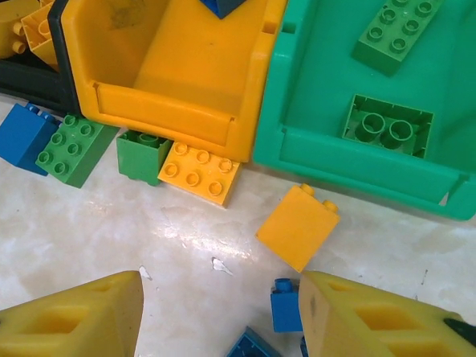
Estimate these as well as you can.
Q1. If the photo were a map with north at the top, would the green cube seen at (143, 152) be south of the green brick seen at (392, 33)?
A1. Yes

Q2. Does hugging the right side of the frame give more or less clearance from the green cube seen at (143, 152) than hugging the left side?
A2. More

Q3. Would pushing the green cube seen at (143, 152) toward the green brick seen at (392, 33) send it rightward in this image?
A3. Yes

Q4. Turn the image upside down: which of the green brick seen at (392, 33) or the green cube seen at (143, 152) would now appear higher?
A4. The green cube

